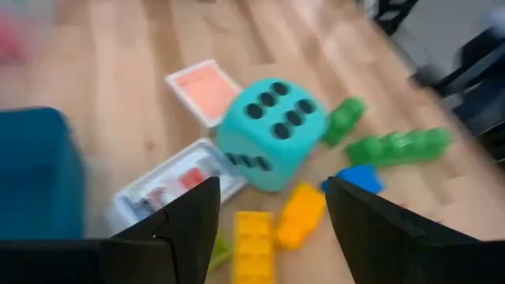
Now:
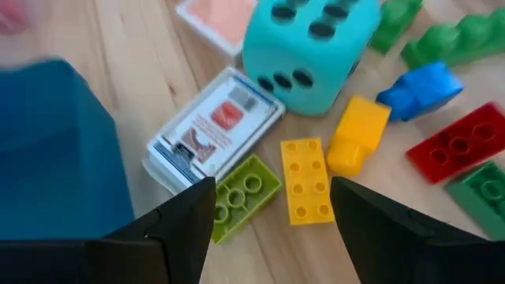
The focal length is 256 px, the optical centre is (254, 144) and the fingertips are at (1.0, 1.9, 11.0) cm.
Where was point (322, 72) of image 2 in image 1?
[278, 162]
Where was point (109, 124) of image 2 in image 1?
[83, 171]
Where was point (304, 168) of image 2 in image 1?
[252, 238]
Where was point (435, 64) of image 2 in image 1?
[365, 166]
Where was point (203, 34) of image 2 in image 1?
[186, 104]
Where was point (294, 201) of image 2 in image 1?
[240, 268]
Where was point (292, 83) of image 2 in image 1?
[253, 164]
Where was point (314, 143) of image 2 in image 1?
[265, 217]
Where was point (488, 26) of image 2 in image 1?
[404, 143]
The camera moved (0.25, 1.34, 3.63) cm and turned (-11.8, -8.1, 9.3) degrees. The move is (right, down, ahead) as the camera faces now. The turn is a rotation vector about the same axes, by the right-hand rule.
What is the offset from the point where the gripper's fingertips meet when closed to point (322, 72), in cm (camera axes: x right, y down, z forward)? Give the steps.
Match in image 1: (278, 162)
Lens distortion: small
Without the rotation = (278, 162) rotated by (11.8, 8.1, -9.3) degrees = (314, 102)
Shift in y = 102 - 72 = 30 px
Pixels from centre = 102 - 144 = -42 px
Depth = (focal length * move down - pixels from centre * move ahead) / shift = (256 * 1.34 - (-42) * 3.63) / 30 = (343.04 - (-152.46)) / 30 = 495.5 / 30 = 16.5 cm
Right of the camera = (x - centre x) * depth / focal length = (322 - 254) * 16.5 / 256 = 4.4 cm
Down from the camera = (y - centre y) * depth / focal length = (72 - 144) * 16.5 / 256 = -4.6 cm
From the fingertips = (right, down, depth) - fingertips = (4.4, -4.6, 16.5) - (1.0, 1.9, 11.0) = (3.4, -6.5, 5.5) cm
Is that point where the fingertips would close? no
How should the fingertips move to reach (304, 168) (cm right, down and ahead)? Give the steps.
Match in image 1: (252, 238)
Lens distortion: small
Without the rotation = (252, 238) rotated by (11.8, 8.1, -9.3) degrees = (298, 179)
Shift in y = 179 - 168 = 11 px
Pixels from centre = 179 - 144 = 35 px
Depth = (focal length * move down - pixels from centre * move ahead) / shift = (256 * 1.34 - 35 * 3.63) / 11 = (343.04 - 127.05) / 11 = 215.99 / 11 = 19.6 cm
Right of the camera = (x - centre x) * depth / focal length = (304 - 254) * 19.6 / 256 = 3.8 cm
Down from the camera = (y - centre y) * depth / focal length = (168 - 144) * 19.6 / 256 = 1.8 cm
From the fingertips = (right, down, depth) - fingertips = (3.8, 1.8, 19.6) - (1.0, 1.9, 11.0) = (2.8, -0.1, 8.6) cm
Is that point where the fingertips would close? no
